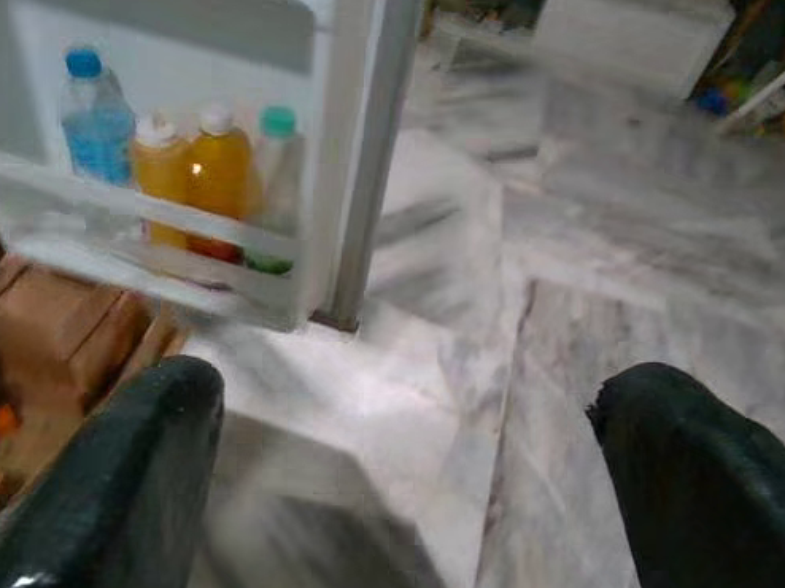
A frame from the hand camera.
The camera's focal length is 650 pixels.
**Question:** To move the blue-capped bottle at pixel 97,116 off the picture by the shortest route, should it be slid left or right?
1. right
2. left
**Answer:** 2. left

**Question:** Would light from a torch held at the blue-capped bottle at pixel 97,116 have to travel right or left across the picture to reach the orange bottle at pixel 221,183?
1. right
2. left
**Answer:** 1. right

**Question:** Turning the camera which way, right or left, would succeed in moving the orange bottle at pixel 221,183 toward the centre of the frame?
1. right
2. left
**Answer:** 2. left

